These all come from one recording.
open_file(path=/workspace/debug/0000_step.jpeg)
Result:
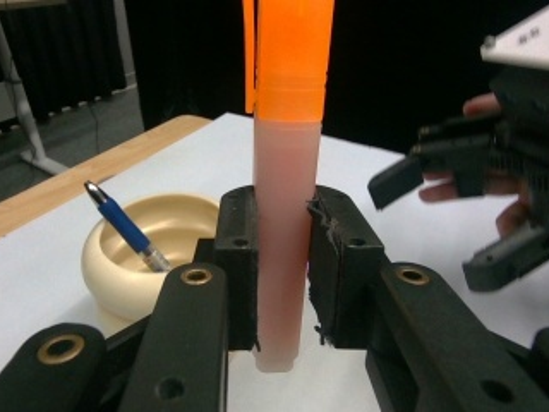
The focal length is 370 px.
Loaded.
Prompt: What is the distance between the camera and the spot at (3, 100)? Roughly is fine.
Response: 149 cm

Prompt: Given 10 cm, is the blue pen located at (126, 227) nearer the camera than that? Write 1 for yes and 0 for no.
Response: 0

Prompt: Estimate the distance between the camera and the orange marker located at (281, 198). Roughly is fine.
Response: 9 cm

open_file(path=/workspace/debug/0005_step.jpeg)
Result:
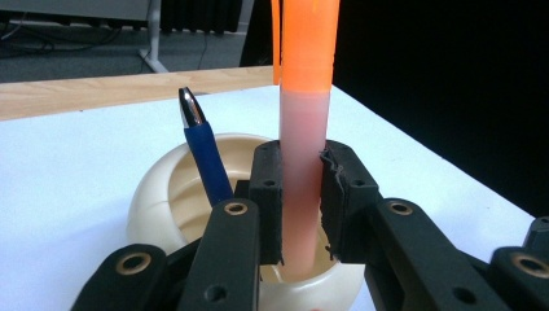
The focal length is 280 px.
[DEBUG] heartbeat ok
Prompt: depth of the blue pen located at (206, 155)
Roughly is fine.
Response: 10 cm

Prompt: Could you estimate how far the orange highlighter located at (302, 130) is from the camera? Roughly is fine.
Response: 9 cm

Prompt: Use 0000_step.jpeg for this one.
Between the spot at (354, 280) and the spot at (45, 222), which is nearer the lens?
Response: the spot at (354, 280)

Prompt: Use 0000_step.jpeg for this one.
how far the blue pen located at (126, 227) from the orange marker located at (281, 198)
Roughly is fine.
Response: 16 cm

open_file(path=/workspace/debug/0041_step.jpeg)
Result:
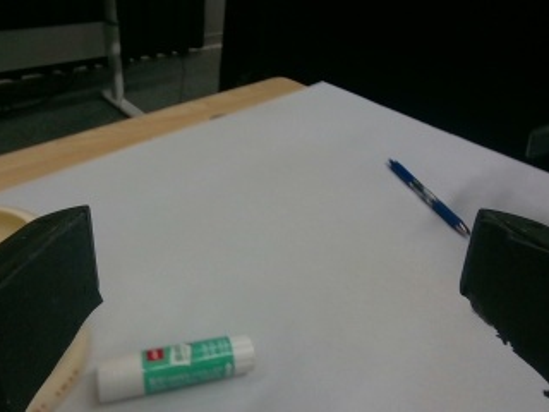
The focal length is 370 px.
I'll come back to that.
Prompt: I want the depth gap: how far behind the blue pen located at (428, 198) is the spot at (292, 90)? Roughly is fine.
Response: 27 cm

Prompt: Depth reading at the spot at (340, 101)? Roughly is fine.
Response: 67 cm

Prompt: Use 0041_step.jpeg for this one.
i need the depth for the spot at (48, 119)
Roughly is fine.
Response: 164 cm

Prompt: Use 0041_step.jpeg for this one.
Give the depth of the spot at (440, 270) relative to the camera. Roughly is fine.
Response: 37 cm

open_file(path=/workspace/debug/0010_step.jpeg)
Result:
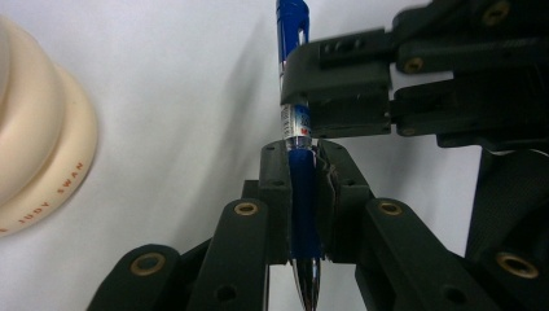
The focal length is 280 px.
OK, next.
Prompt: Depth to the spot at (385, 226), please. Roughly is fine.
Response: 6 cm

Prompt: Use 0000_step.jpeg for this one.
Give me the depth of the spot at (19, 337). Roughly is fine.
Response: 26 cm

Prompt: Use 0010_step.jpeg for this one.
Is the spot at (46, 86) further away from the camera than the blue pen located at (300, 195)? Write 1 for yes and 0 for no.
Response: 1

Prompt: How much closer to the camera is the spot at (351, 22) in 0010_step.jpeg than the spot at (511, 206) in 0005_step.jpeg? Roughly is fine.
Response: 16 cm

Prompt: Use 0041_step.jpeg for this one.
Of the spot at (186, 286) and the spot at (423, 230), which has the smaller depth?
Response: the spot at (186, 286)

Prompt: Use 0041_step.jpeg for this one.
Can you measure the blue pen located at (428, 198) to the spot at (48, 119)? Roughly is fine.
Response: 175 cm

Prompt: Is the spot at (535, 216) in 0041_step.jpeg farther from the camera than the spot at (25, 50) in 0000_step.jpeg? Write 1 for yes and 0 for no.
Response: 0

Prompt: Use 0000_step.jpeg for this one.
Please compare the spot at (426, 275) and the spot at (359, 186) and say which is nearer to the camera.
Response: the spot at (426, 275)

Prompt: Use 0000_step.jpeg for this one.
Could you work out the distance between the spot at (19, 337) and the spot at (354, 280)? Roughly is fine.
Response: 29 cm

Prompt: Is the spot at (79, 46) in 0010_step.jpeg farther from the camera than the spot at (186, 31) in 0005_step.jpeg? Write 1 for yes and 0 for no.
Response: 0

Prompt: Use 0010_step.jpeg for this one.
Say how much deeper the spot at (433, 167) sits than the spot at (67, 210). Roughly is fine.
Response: 3 cm

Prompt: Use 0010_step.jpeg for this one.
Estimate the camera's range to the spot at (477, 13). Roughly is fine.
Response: 8 cm

